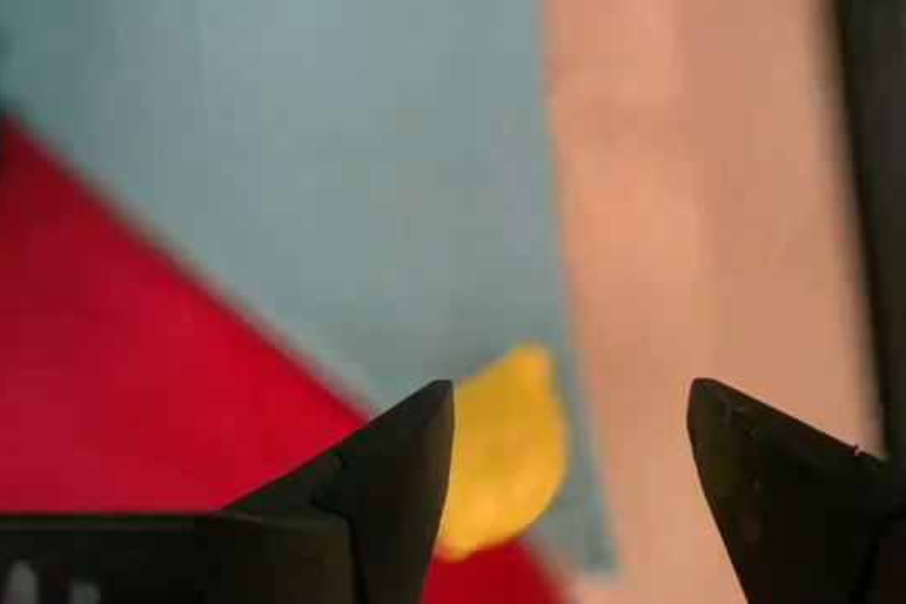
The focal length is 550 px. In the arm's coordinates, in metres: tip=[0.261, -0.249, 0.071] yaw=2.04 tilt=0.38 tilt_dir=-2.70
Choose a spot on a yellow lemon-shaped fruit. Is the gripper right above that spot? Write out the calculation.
Yellow lemon-shaped fruit: at (499, 453)
Where the gripper would land: (541, 379)
Offset right in the picture ≈ -0.012 m
Offset up in the picture ≈ -0.020 m
Picture right, in the arm's axes = (cos(yaw), sin(yaw)) = (cos(2.04), sin(2.04)) = (-0.452, 0.892)
Picture up, in the arm's axes = (-sin(yaw), cos(yaw)) = (-0.892, -0.452)
Move = offset right * picture right + offset up * picture up = -0.012 * (-0.452, 0.892) + (-0.020) * (-0.892, -0.452) = (0.023, -0.002) m
Target = tip + move = (0.261, -0.249) + (0.023, -0.002) = (0.284, -0.251) m
Length of the move = sqrt(0.023^2 + (-0.002)^2) = 0.023 m
Lined up (within 0.02 m)? 0.023 >= 0.02, so no
